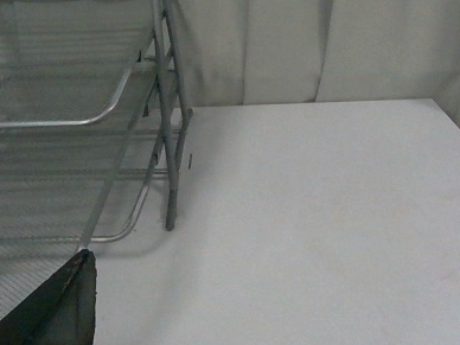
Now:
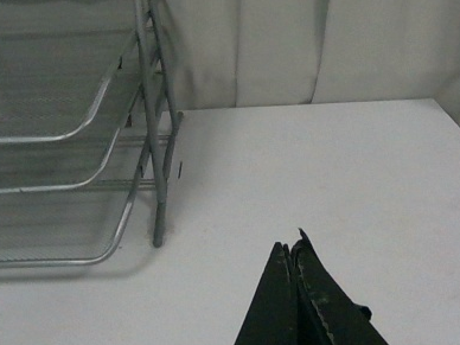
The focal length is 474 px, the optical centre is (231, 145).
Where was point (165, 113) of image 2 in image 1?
[176, 109]
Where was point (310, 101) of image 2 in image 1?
[313, 99]
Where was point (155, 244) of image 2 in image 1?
[168, 228]
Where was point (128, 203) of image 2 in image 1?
[144, 188]
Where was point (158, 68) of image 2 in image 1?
[170, 65]
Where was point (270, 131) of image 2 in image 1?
[276, 126]
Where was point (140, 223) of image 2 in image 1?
[153, 209]
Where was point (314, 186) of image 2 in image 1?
[317, 177]
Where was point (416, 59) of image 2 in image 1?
[416, 60]
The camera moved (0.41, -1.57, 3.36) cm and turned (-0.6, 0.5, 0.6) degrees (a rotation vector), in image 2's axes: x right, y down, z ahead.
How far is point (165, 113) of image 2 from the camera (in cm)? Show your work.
In image 1: (176, 109)
Lens distortion: small
Corrected for the turn = (176, 109) rotated by (0.6, -0.5, -0.6) degrees = (171, 105)
Shift in y = 105 - 113 = -8 px, too small to triangulate
Depth: about 70.5 cm
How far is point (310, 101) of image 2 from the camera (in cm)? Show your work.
In image 1: (313, 99)
Lens distortion: small
Corrected for the turn = (313, 99) rotated by (0.6, -0.5, -0.6) degrees = (308, 93)
Shift in y = 93 - 101 = -8 px, too small to triangulate
Depth: about 73.0 cm
